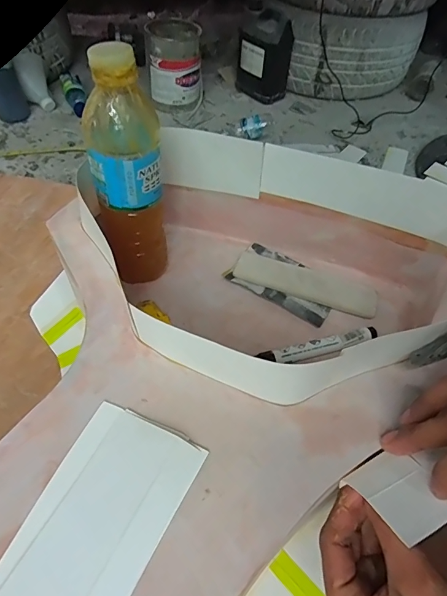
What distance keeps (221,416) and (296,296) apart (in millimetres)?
198

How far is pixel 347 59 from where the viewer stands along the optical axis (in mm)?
1217

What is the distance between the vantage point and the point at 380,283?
1.439 feet

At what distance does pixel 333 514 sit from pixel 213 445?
8.7 cm

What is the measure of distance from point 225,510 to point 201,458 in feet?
0.102

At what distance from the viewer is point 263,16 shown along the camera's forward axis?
1153 mm

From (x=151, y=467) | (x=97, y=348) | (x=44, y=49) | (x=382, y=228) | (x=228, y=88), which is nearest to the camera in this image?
(x=151, y=467)

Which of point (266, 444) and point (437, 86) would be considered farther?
point (437, 86)

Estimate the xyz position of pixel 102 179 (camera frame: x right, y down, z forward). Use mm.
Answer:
(-100, -98, 325)

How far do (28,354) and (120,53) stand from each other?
0.307m

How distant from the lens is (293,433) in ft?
0.820

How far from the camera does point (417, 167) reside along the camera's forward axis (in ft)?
3.561

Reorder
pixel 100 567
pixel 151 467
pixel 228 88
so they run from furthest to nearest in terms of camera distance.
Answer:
pixel 228 88
pixel 151 467
pixel 100 567

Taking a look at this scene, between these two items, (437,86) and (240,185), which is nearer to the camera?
(240,185)

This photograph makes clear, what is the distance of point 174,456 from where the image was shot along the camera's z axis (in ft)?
0.762

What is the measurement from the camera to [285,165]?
0.382 meters

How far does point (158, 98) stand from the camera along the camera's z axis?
1.220 meters

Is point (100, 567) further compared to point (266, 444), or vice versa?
point (266, 444)

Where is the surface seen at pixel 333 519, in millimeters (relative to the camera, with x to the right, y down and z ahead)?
(68, 138, 243)

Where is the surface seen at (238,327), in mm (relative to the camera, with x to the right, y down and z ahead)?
(15, 30, 390)

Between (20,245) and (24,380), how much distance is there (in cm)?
20.7

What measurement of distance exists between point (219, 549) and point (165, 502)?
1.49 inches

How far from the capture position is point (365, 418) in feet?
0.847
